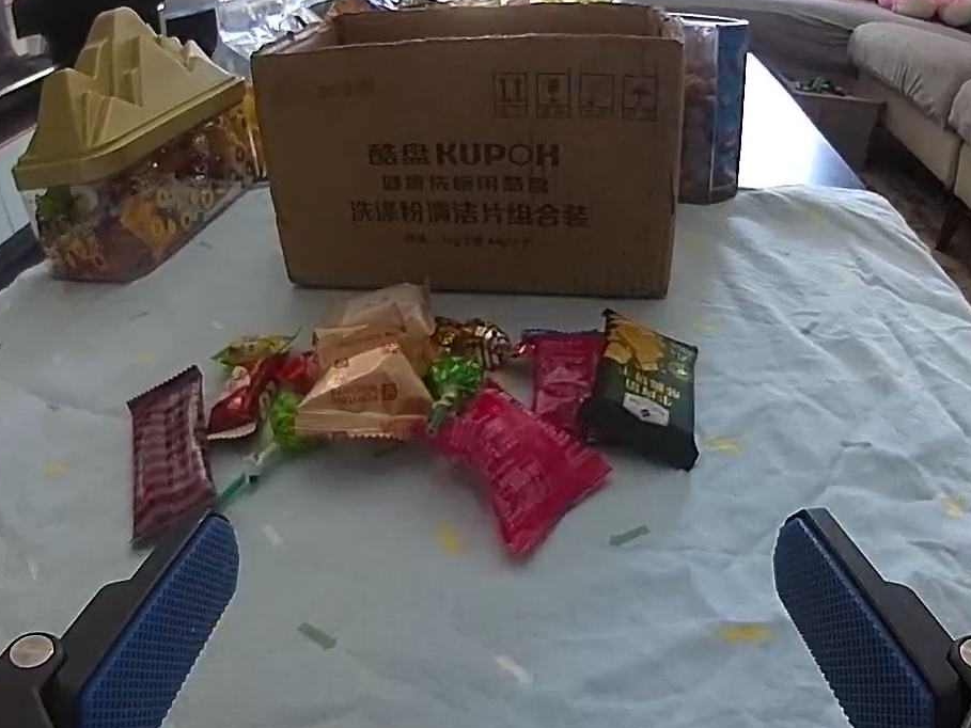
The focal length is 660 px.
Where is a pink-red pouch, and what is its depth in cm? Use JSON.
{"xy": [525, 468], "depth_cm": 23.6}
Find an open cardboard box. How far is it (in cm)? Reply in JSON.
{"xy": [482, 179], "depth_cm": 34.1}
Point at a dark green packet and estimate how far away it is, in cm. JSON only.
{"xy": [642, 398], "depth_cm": 26.6}
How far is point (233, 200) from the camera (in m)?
0.533
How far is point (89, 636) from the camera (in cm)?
6.5
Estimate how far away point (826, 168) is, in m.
0.560
